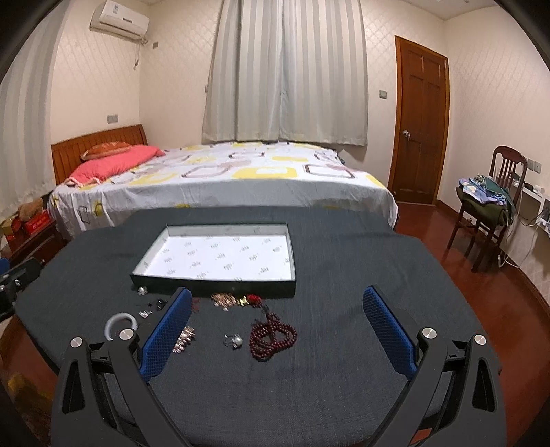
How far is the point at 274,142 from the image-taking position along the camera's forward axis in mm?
1990

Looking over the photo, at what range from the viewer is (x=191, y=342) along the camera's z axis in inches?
10.47

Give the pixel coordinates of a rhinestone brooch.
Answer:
(184, 339)

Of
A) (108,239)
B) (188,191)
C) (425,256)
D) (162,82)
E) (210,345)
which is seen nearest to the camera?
(210,345)

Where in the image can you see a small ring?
[234,340]

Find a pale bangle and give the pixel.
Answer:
[121,324]

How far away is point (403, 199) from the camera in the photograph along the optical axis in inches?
89.36

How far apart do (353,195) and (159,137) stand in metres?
2.274

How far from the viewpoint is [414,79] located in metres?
1.535

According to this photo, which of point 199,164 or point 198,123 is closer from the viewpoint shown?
point 199,164

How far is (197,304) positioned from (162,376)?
0.485 feet

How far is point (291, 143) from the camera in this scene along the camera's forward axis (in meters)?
1.917

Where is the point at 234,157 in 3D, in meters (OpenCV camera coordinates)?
(-0.275, -0.459, 1.252)

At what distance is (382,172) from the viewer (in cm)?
213.7

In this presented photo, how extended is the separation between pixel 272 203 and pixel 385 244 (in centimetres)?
42.5

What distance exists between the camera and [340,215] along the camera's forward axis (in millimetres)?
686

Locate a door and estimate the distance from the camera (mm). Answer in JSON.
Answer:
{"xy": [418, 131], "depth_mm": 1838}

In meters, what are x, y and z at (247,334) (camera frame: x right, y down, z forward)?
(-0.045, 0.156, 0.287)

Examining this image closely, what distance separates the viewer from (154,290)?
35.2 cm

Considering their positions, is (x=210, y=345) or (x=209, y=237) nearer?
(x=210, y=345)

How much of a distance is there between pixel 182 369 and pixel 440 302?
0.470 m

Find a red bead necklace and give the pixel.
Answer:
(272, 335)
